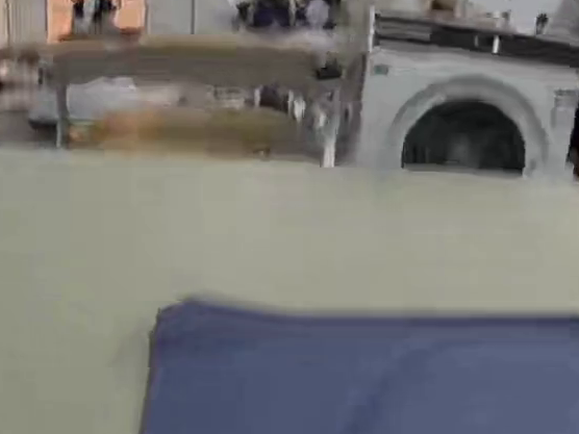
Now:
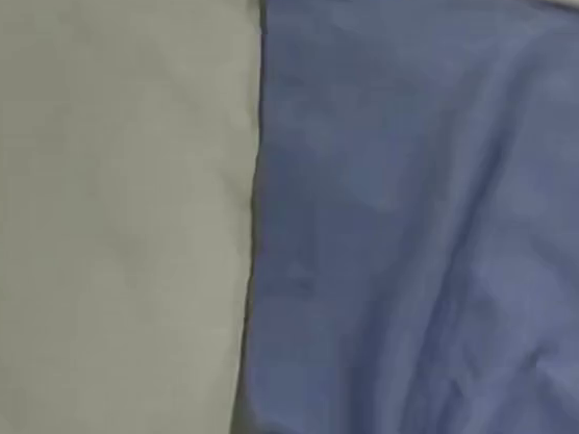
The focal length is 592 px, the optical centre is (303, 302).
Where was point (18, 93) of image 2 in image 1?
out of view
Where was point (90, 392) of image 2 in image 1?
out of view
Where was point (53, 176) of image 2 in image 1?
out of view
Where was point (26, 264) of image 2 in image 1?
out of view
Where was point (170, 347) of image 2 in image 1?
out of view
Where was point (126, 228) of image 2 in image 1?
out of view
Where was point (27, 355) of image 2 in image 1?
out of view
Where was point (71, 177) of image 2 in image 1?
out of view
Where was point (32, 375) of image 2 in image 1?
out of view
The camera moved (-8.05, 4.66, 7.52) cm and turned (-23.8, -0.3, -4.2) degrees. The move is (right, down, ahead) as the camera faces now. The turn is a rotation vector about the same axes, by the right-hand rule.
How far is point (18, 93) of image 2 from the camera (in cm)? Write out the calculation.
In image 1: out of view, so can't triangulate
Estimated depth: about 25.9 cm
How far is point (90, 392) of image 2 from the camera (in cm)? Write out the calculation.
In image 1: out of view, so can't triangulate
Estimated depth: about 17.5 cm
